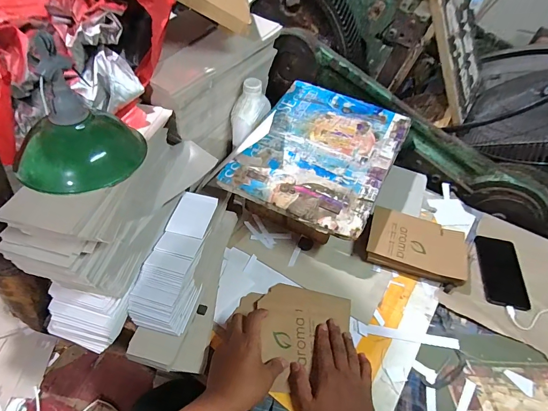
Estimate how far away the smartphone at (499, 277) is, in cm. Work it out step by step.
Opposite edges: (476, 236), (529, 310)
Real size across the view: about 18.9 cm
Apparent size = sqrt((529 - 476)^2 + (310 - 236)^2) = 91 px
Focal length: about 340 px
Depth = focal length * real size / apparent size = 340 * 18.9 / 91 = 70.6 cm
